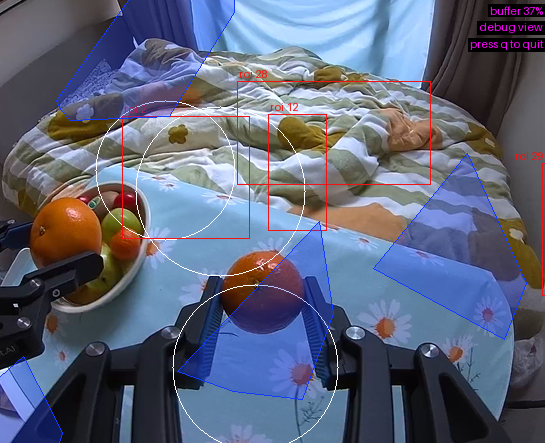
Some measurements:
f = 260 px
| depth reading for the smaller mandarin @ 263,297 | 10 cm |
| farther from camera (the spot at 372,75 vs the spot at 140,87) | the spot at 372,75 |
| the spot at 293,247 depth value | 29 cm |
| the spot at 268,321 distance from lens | 10 cm |
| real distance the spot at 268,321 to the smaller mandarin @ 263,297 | 1 cm |
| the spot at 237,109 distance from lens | 77 cm |
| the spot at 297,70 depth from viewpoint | 89 cm |
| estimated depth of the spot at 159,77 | 81 cm |
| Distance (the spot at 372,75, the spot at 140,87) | 92 cm |
